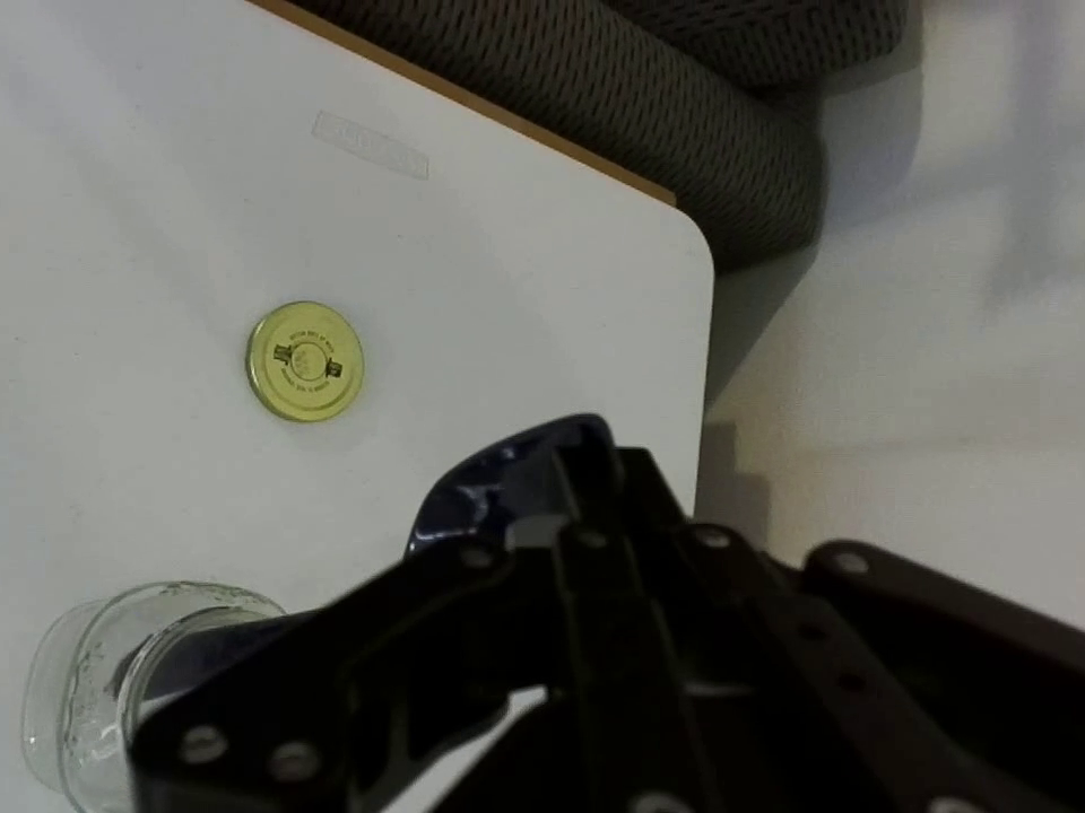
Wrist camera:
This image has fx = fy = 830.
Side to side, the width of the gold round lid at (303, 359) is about 6.5 cm.
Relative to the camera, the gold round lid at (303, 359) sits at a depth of 45.2 cm.
